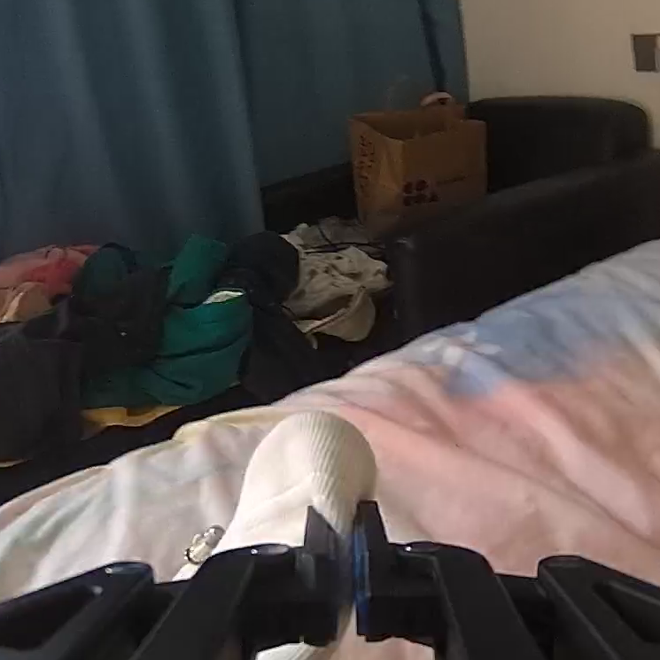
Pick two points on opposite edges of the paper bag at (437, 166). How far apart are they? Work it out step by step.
True span ≈ 30.4 cm
Opposite edges: (353, 177), (485, 160)
Span in pixels = √((485 − 353)² + (177 − 160)²) = 133 px
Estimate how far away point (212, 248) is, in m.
1.099
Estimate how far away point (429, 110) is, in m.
1.363
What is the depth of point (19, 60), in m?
1.143
